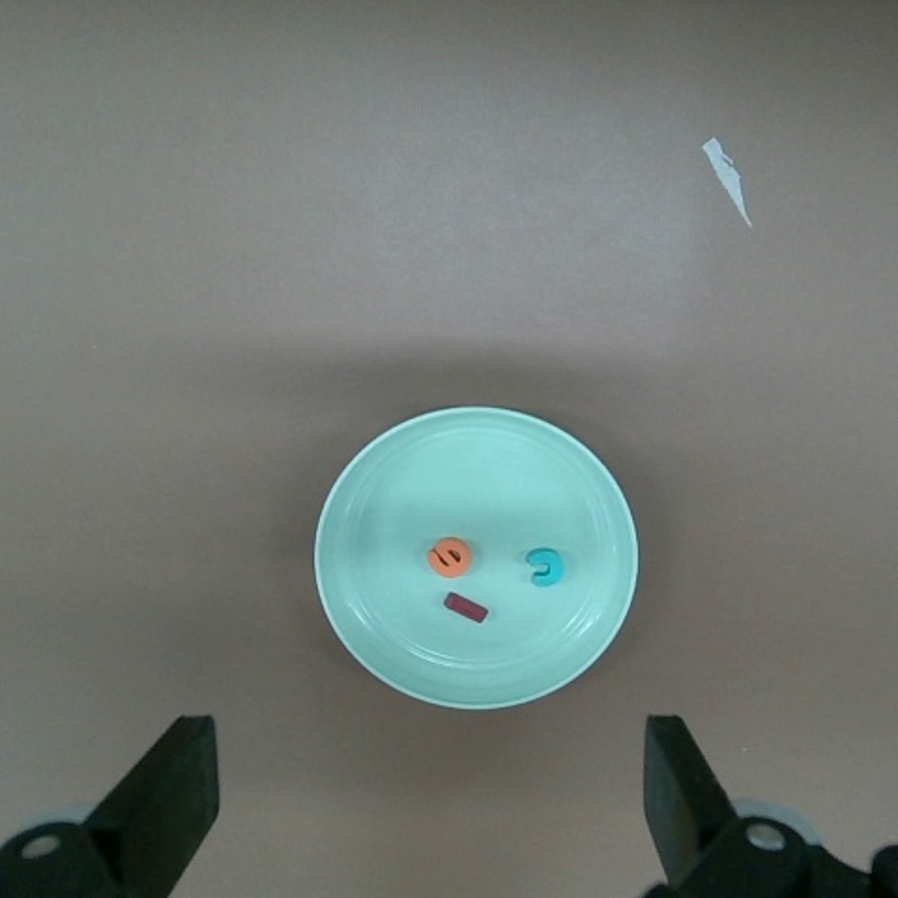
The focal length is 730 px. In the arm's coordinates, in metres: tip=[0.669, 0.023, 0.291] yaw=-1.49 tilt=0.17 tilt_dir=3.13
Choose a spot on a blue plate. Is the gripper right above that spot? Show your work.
Blue plate: at (496, 477)
Where the gripper would land: (468, 436)
Error right in the picture ~ 0.017 m
Error up in the picture ~ -0.027 m
Picture right, in the arm's axes = (cos(yaw), sin(yaw)) = (cos(-1.49), sin(-1.49)) = (0.081, -0.997)
Picture up, in the arm's axes = (-sin(yaw), cos(yaw)) = (0.997, 0.081)
Move = error right * picture right + error up * picture up = 0.017 * (0.081, -0.997) + (-0.027) * (0.997, 0.081) = (-0.026, -0.019) m
New position = tip + move = (0.669, 0.023) + (-0.026, -0.019) = (0.643, 0.004) m
Distance to move = sqrt((-0.026)**2 + (-0.019)**2) = 0.032 m
Lined up (within 0.02 m)? 0.032 >= 0.02, so no
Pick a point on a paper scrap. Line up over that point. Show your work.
Paper scrap: at (711, 148)
Where the gripper would land: (468, 436)
Error right in the picture ~ 0.143 m
Error up in the picture ~ 0.164 m
Picture right, in the arm's axes = (cos(yaw), sin(yaw)) = (cos(-1.49), sin(-1.49)) = (0.081, -0.997)
Picture up, in the arm's axes = (-sin(yaw), cos(yaw)) = (0.997, 0.081)
Move = error right * picture right + error up * picture up = 0.143 * (0.081, -0.997) + 0.164 * (0.997, 0.081) = (0.175, -0.129) m
New position = tip + move = (0.669, 0.023) + (0.175, -0.129) = (0.844, -0.106) m
Distance to move = sqrt(0.175**2 + (-0.129)**2) = 0.217 m
Lined up to begin with (within 0.02 m)? 0.217 >= 0.02, so no
